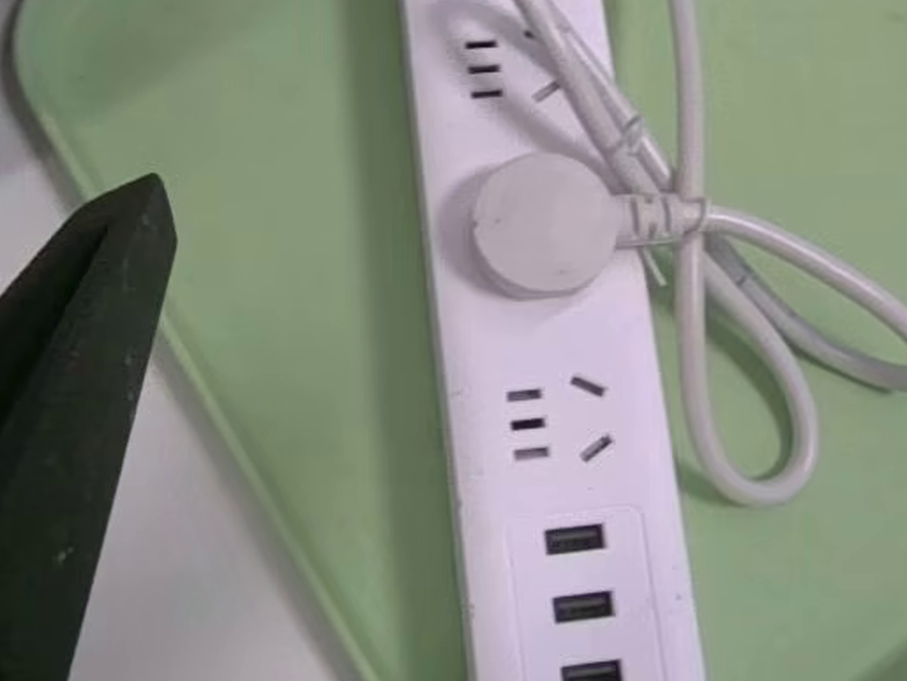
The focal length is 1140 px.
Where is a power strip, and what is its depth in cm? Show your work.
Location: (562, 454)
Endpoints: (436, 335), (648, 308)
Size in pixels = √((648 − 436)² + (335 − 308)²) = 214 px
Actual size ≈ 4.8 cm
Distance from the camera = focal length × actual size / size in pixels = 1140 × 4.8 / 214 = 25.6 cm
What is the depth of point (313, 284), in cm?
28.7
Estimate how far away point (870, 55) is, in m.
0.315
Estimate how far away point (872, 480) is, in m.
0.284
